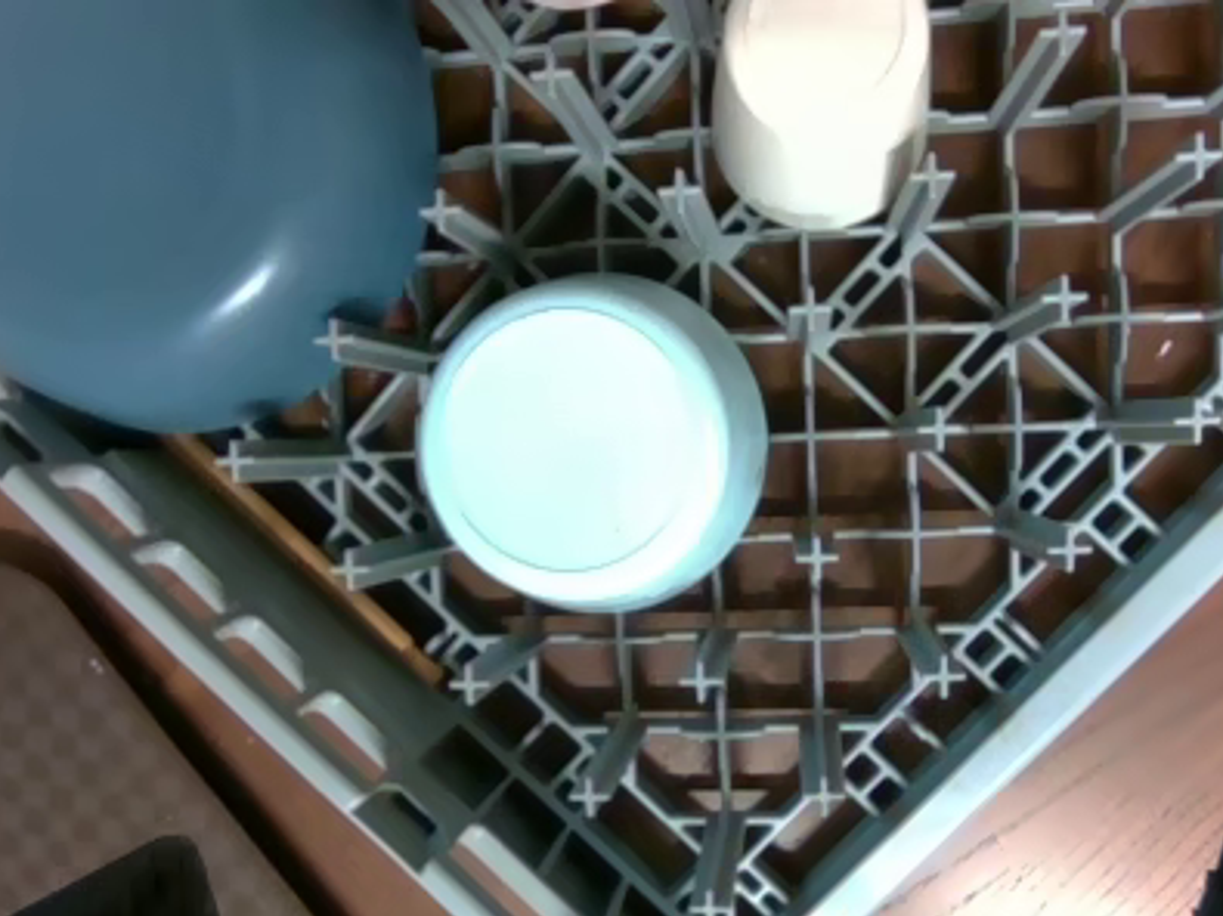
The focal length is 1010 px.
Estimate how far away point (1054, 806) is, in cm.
40.4
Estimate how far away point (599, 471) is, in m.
0.310
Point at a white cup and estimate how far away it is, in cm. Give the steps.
Location: (818, 88)
Edge pixels: (713, 114), (924, 114)
Apparent size = 924 - 713 = 211 px
Actual size ~ 6.3 cm
Depth = focal length * actual size / apparent size = 1010 * 6.3 / 211 = 30.2 cm
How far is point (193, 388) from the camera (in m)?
0.336
